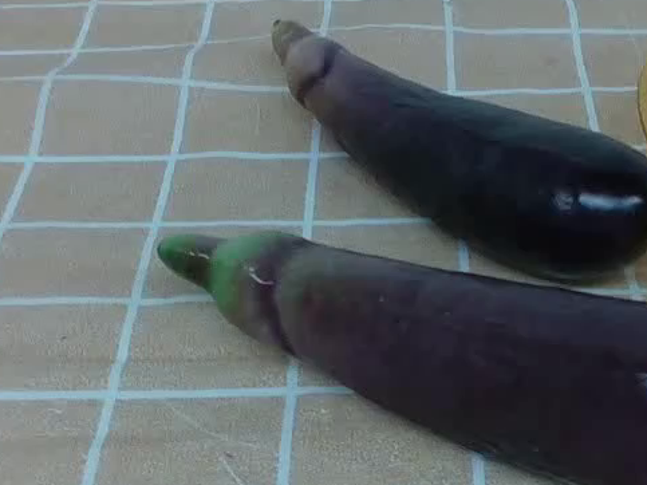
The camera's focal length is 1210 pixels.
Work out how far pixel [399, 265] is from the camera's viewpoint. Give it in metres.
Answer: Pixel [399, 265] sits about 0.312 m away.
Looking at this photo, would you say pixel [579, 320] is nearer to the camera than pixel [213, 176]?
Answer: yes
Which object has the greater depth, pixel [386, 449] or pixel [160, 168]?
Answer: Pixel [160, 168].
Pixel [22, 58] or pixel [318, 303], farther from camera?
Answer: Pixel [22, 58] is the farther one.
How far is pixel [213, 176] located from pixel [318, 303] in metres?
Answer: Estimated: 0.108 m.
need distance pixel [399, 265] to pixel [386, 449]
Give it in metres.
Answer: ~0.048 m
